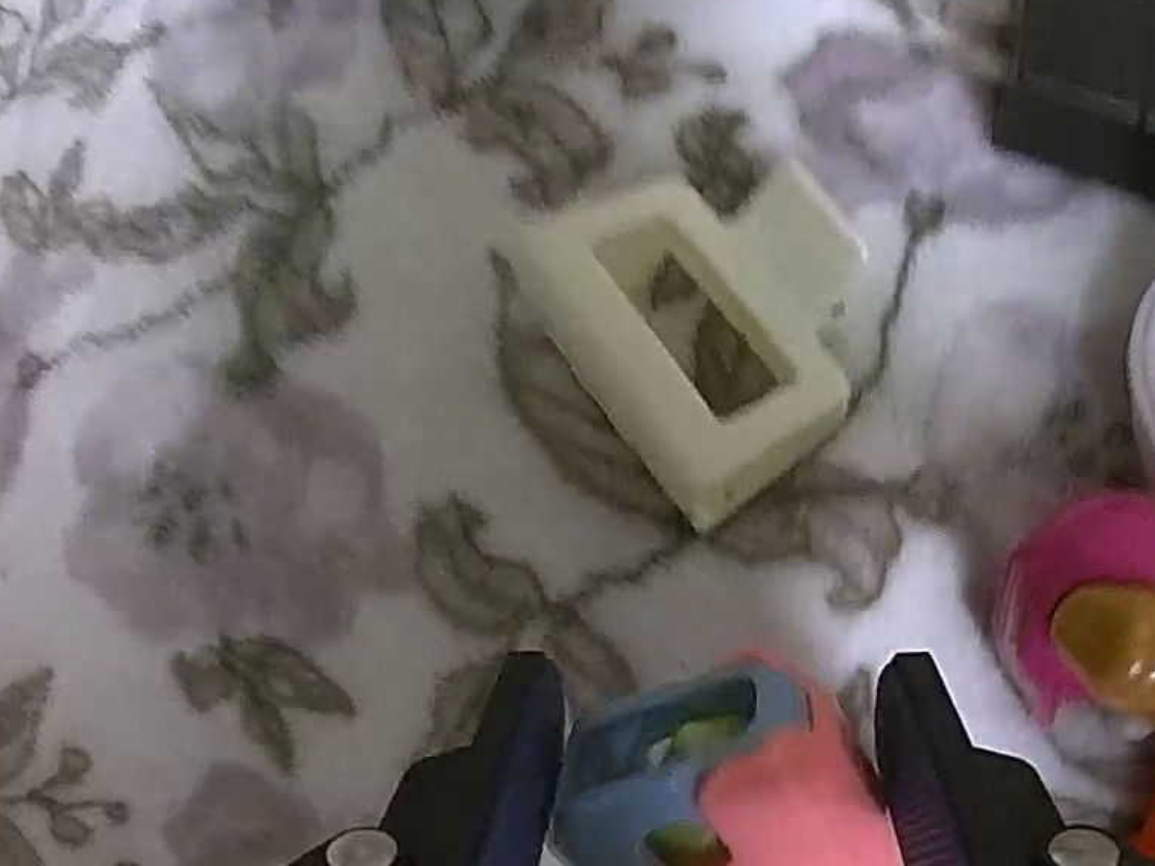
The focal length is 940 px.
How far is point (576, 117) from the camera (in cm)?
18.2
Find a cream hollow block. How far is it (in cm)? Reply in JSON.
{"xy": [684, 318], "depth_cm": 17.2}
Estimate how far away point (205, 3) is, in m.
0.189
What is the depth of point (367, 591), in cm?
15.9
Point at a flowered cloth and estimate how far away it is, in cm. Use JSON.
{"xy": [76, 447], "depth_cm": 16.4}
